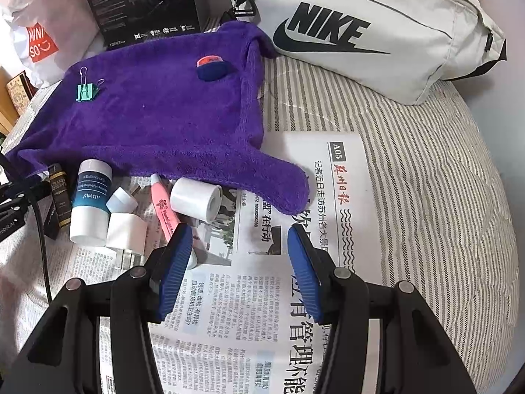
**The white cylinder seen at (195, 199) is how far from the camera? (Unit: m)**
0.154 m

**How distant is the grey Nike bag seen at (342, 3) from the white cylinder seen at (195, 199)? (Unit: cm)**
24.1 cm

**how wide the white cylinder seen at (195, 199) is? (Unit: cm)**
2.6 cm

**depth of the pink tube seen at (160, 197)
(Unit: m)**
0.175 m

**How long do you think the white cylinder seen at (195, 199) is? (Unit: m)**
0.037 m

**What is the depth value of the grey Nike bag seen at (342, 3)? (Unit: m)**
0.171 m

